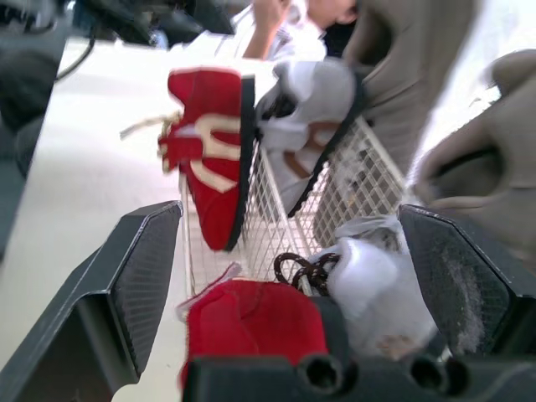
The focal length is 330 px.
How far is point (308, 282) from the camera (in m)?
0.184
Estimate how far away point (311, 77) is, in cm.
25.0
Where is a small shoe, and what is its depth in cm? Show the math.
Position in the image: (207, 144)
Edges: (199, 217), (212, 68)
Apparent size = √((212 - 199)² + (217 - 68)²) = 150 px
True size ≈ 12.5 cm
Distance from the camera = focal length · true size / apparent size = 330 · 12.5 / 150 = 27.5 cm
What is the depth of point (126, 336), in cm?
6.5
